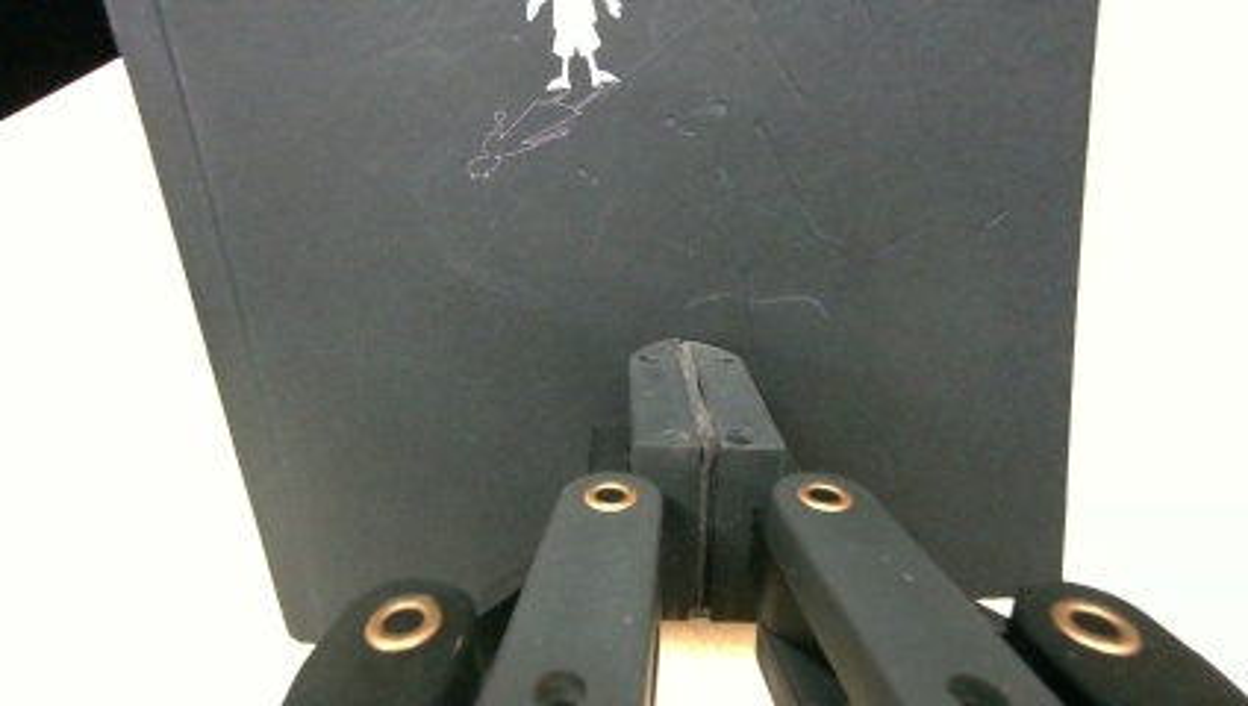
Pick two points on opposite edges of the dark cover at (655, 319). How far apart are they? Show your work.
Physical size ~ 15.4 cm
Edge pixels: (201, 319), (1072, 319)
Apparent size = 1072 - 201 = 871 px
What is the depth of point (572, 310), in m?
0.108
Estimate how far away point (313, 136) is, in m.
0.103
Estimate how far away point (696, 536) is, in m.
0.077
